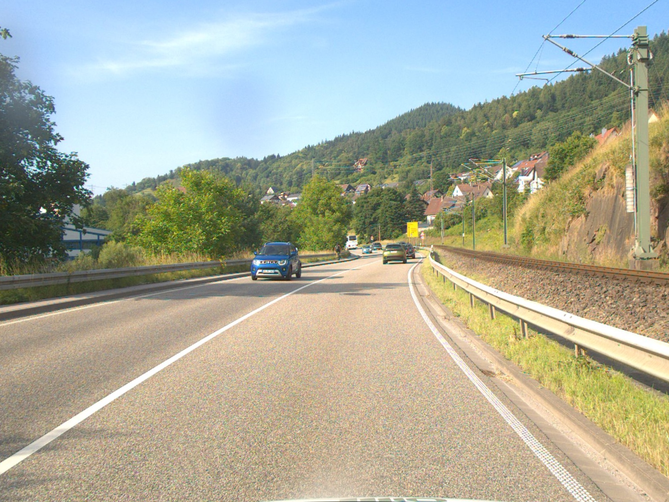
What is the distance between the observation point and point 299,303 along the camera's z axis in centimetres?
1639

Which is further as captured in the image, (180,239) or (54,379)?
(180,239)

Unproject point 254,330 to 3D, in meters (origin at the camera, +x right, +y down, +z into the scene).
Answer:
(-1.36, 1.29, 11.60)

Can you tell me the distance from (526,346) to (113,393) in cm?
526

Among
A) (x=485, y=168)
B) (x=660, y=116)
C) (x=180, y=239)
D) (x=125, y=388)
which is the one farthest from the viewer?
(x=485, y=168)

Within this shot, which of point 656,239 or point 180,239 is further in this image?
point 180,239

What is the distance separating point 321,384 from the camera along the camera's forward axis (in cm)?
722

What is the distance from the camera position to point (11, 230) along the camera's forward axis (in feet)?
69.1

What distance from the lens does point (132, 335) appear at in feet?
35.2

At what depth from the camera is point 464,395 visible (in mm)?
6739

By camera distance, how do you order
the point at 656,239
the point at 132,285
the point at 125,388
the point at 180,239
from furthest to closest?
the point at 180,239 > the point at 656,239 > the point at 132,285 > the point at 125,388

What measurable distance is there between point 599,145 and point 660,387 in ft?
86.8

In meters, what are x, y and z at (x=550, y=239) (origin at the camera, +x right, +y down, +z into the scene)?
(12.21, -0.61, 37.76)

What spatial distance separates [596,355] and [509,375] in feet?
3.63

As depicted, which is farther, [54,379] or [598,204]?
[598,204]

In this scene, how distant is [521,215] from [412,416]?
45101 mm

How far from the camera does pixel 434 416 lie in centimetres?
600

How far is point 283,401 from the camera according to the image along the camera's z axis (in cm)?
645

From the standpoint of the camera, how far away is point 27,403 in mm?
6187

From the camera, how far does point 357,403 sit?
6.38 meters

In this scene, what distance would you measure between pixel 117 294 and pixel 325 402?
13.0 metres

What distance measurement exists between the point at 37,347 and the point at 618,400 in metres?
7.32

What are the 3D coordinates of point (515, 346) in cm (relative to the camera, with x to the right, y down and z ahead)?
(245, 123, 907)
